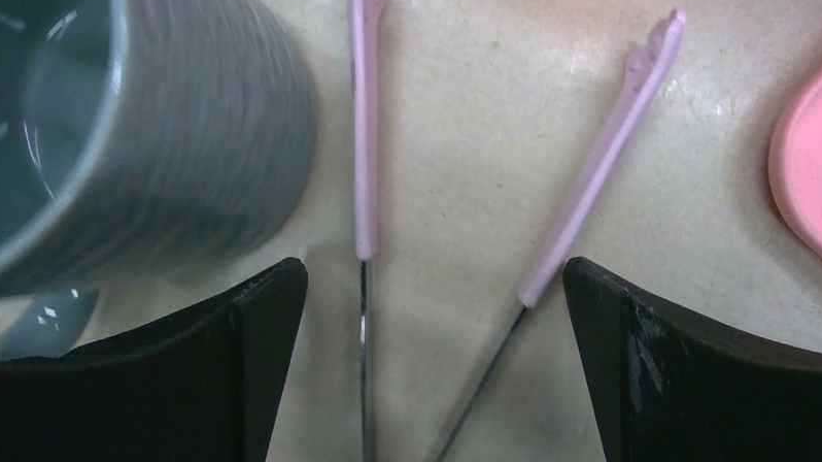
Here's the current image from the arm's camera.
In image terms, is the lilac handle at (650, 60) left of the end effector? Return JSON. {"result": false}
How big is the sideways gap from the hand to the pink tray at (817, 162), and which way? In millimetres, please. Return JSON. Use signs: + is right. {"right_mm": 127}
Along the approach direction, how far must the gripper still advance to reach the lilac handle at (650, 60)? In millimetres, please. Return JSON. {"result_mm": 51}
